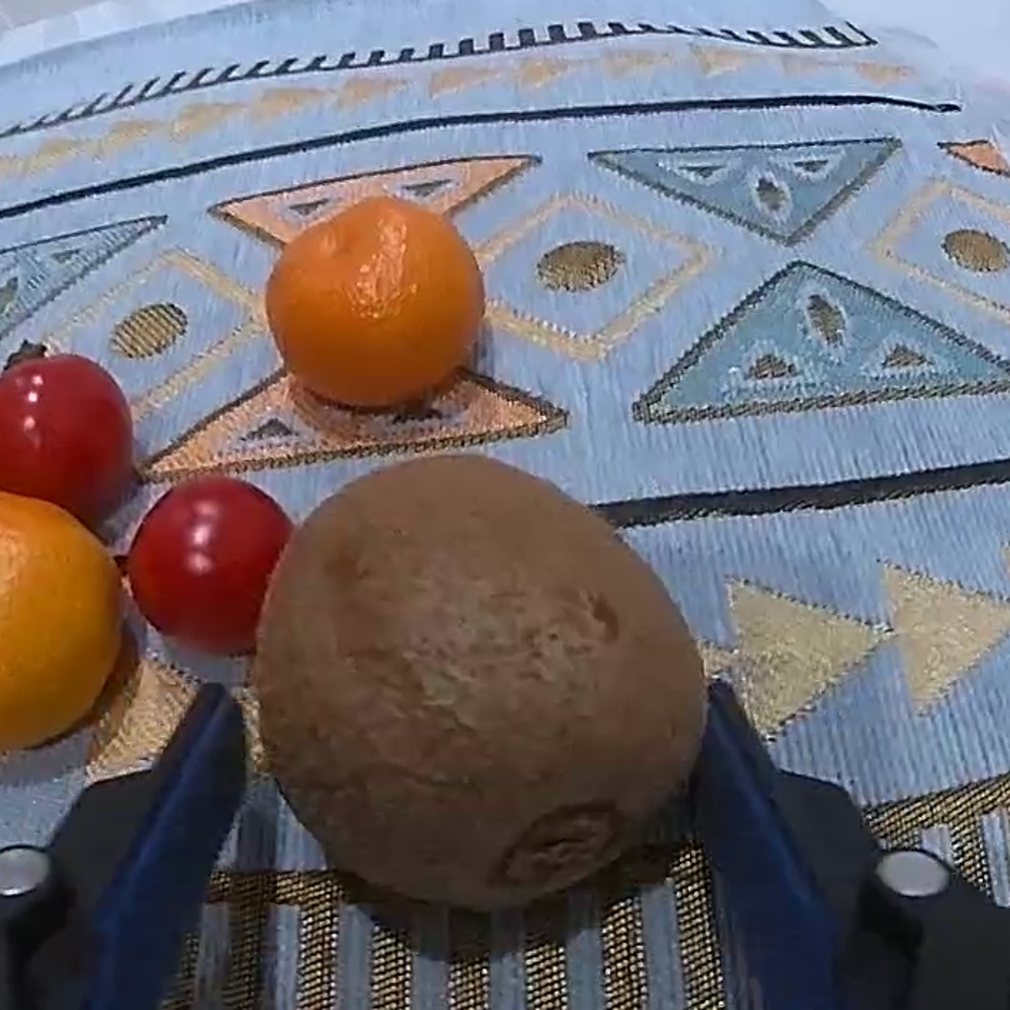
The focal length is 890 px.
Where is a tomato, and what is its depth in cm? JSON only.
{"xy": [202, 559], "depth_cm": 13.2}
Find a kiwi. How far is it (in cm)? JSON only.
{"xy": [479, 682], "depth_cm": 8.9}
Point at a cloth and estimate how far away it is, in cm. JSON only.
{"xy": [797, 320], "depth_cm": 17.6}
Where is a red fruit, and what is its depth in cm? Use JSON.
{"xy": [50, 430], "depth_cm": 15.0}
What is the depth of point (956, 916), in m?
0.07
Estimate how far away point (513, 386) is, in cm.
17.4
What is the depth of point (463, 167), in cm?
21.9
